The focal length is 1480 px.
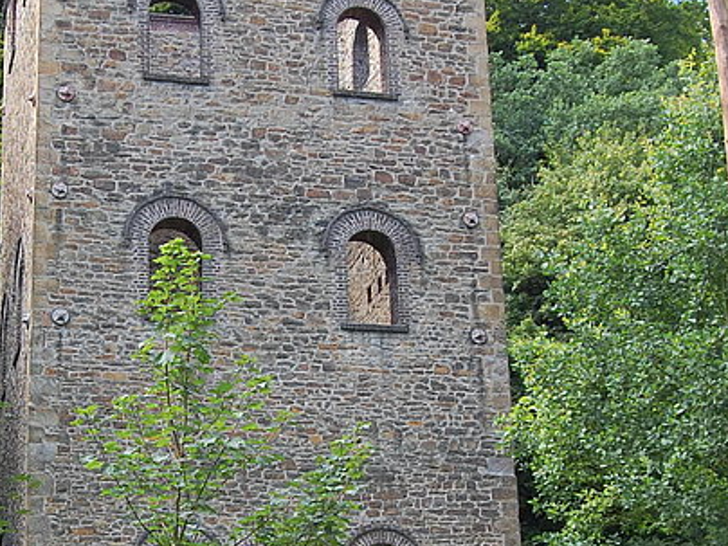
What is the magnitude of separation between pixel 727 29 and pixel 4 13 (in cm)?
2079

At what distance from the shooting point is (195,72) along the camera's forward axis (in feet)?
63.5

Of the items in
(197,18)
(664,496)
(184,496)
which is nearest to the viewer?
(184,496)

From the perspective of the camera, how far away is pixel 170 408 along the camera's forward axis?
39.2 ft

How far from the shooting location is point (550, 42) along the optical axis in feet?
118

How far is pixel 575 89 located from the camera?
29819 mm

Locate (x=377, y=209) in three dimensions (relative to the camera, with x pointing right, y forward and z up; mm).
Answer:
(164, 19343, 812)

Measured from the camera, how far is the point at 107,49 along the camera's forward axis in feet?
62.3

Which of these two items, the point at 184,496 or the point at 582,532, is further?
the point at 582,532

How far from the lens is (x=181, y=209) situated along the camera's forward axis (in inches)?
730

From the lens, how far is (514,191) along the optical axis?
28559mm

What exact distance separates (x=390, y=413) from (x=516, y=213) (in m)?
8.34

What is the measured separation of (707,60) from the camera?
27.8 meters

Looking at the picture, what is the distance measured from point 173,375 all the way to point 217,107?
7881mm

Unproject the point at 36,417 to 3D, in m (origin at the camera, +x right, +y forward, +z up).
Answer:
(-3.87, 17.16, -1.70)

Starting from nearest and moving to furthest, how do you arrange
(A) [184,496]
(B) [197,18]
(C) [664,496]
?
(A) [184,496] < (C) [664,496] < (B) [197,18]

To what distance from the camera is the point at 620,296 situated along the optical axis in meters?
18.0

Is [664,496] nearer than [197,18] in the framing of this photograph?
Yes

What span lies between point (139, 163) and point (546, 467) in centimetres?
631

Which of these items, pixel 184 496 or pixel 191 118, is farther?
pixel 191 118

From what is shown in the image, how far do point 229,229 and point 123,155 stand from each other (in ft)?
5.37

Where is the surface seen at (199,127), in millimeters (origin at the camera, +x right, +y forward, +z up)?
(-2124, 19004, 1872)

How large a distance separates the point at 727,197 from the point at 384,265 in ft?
15.7
